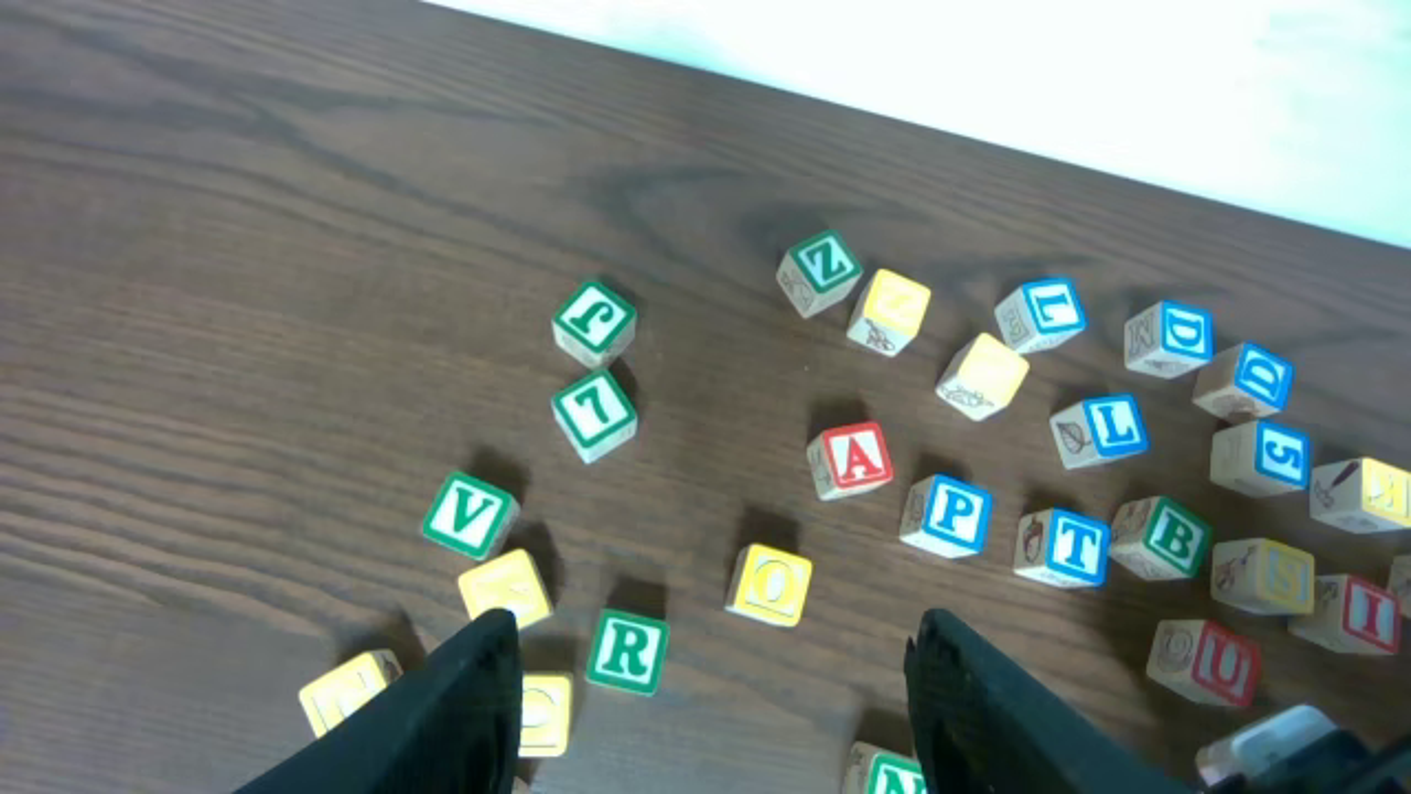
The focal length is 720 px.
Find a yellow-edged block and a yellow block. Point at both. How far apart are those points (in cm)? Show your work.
Yellow-edged block: pixel (345, 687), depth ≈ 28.2 cm
Yellow block: pixel (501, 585), depth ≈ 30.1 cm
Gap across the image ≈ 6.7 cm
Depth gap = 30.1 - 28.2 = 1.9 cm
Total distance = √(gap across the image² + depth gap²) = √(6.7² + 1.9²) = 7.0 cm
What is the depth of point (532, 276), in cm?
37.8
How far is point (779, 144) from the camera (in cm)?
42.3
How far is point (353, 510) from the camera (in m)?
0.331
